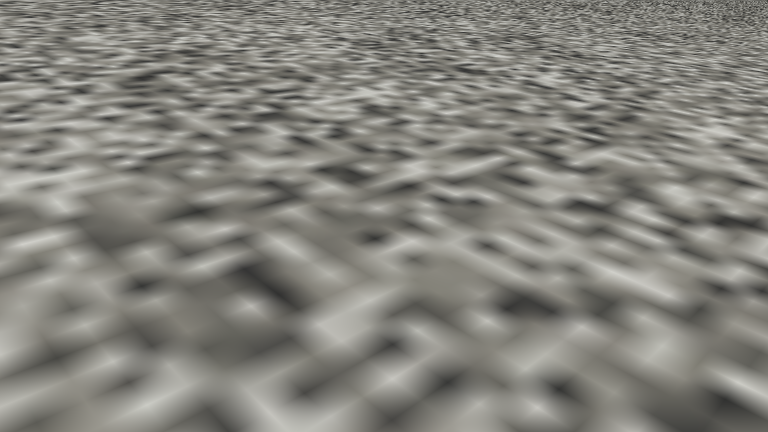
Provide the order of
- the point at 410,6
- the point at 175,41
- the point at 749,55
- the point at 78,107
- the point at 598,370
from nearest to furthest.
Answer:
the point at 598,370 → the point at 78,107 → the point at 175,41 → the point at 749,55 → the point at 410,6

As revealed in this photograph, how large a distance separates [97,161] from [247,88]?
0.310 feet

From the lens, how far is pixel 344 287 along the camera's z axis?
0.324 feet

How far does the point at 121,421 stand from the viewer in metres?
0.068

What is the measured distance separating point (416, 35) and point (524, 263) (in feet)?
1.112

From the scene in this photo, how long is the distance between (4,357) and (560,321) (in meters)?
0.082

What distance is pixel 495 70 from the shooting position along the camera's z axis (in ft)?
0.999

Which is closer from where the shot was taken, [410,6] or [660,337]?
[660,337]

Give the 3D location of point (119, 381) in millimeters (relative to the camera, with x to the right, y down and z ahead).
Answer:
(-34, 22, 75)

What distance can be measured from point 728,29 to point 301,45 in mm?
528

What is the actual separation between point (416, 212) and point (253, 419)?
6.9 centimetres

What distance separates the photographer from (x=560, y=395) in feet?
0.254

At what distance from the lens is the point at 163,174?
0.141m

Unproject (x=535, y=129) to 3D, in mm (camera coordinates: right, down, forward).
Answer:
(53, -30, 201)

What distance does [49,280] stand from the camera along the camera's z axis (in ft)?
0.312

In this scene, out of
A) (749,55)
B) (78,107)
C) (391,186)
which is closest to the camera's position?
(391,186)

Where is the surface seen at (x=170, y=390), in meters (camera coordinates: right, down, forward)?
(-0.027, 0.022, 0.074)

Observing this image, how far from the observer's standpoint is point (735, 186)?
0.521 ft

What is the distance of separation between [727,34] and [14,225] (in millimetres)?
651

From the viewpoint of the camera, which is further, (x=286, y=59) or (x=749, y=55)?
(x=749, y=55)

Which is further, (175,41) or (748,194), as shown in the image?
(175,41)

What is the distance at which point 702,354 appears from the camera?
0.088m

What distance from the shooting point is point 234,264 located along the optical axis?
10.4cm
